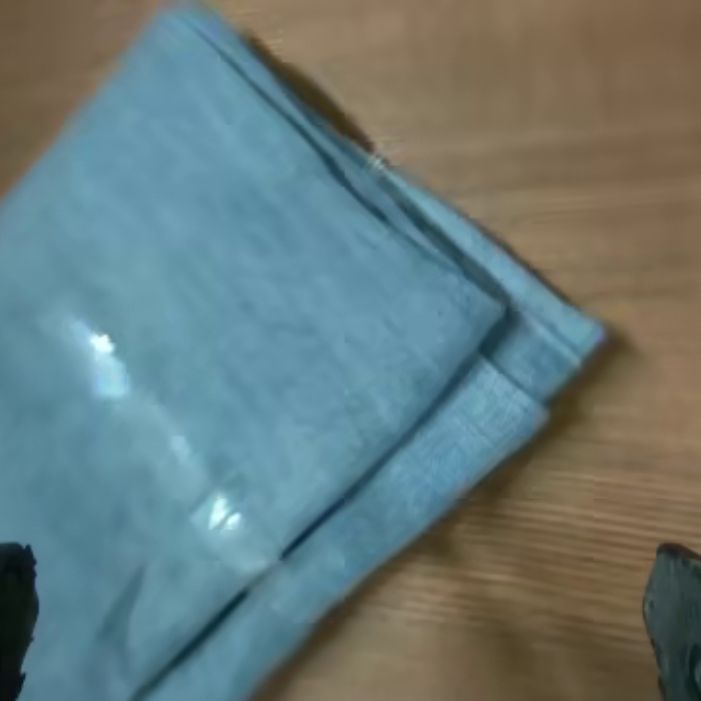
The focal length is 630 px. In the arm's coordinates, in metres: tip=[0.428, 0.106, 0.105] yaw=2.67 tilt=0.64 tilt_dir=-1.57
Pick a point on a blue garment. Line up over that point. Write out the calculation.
Blue garment: at (150, 409)
Spot straight below the gripper: (437, 507)
Offset right in the image ≈ -0.085 m
Offset up in the image ≈ 0.025 m
Image right, in the arm's axes = (cos(yaw), sin(yaw)) = (cos(2.67), sin(2.67)) = (-0.891, 0.454)
Image up, in the arm's axes = (-sin(yaw), cos(yaw)) = (-0.454, -0.891)
Move = offset right × image right + offset up × image up = -0.085 × (-0.891, 0.454) + 0.025 × (-0.454, -0.891) = (0.064, -0.061) m
Target = tip + move = (0.428, 0.106) + (0.064, -0.061) = (0.492, 0.045) m
Distance to move = √(0.064² + (-0.061)²) = 0.088 m
Already lined up (within 0.02 m)? 0.088 ≥ 0.02, so no
